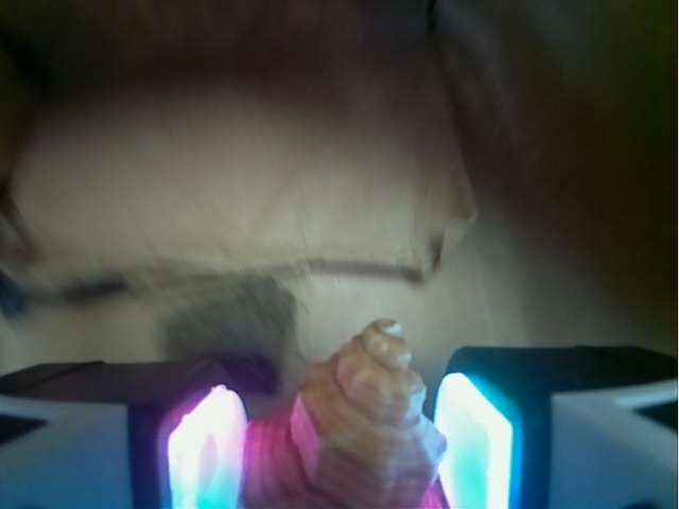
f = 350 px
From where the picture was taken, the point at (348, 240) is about 11.2 cm away.
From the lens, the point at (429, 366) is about 10.8 cm away.
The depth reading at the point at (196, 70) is 12.5 cm.
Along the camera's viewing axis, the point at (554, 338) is 10.6 cm out.
